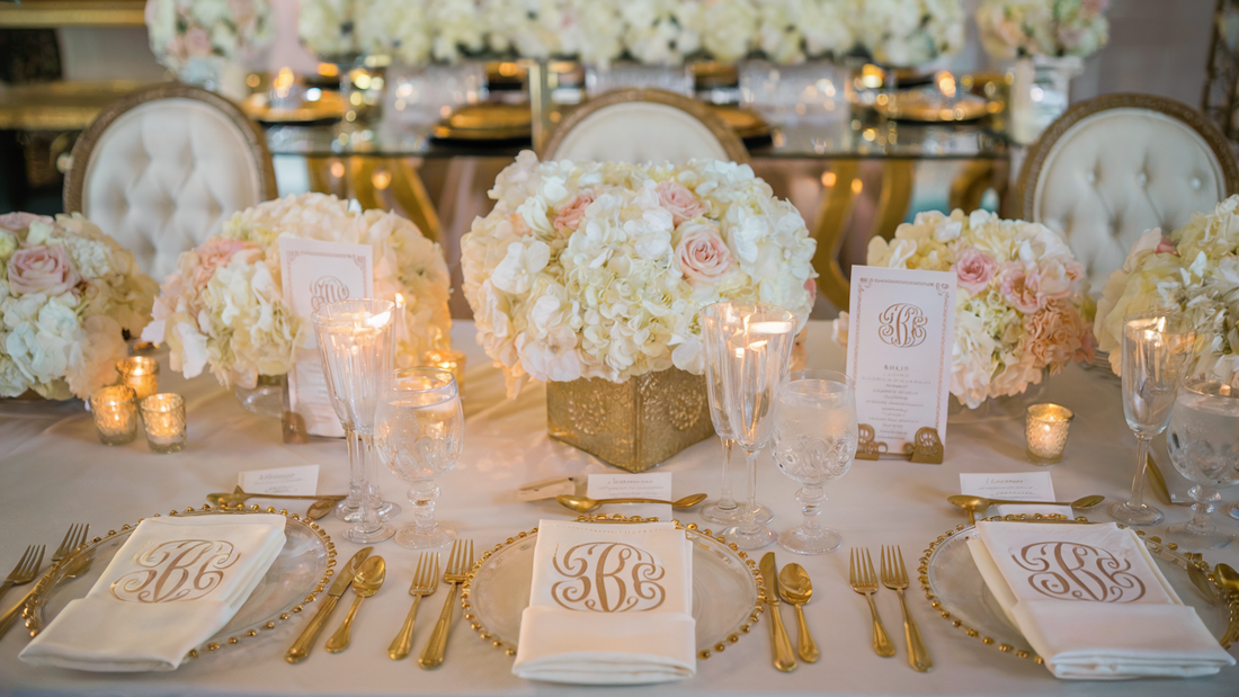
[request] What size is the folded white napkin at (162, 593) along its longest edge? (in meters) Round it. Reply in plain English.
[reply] close to 0.3 m
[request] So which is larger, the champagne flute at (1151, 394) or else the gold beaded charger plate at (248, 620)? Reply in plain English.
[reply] I think the gold beaded charger plate.
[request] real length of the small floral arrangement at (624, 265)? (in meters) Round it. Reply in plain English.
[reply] That's around 0.4 m.
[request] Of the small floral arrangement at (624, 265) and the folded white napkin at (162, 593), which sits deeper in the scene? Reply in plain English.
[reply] The small floral arrangement sits farther back.
